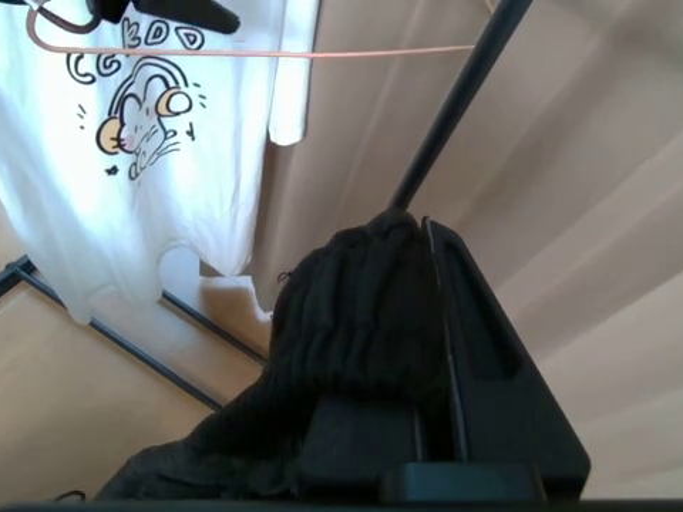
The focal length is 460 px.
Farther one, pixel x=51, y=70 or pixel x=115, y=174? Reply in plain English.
The more distant is pixel x=115, y=174.
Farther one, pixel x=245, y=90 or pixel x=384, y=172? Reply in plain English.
The more distant is pixel x=384, y=172.
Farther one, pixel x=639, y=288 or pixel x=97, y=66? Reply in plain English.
The more distant is pixel x=639, y=288.
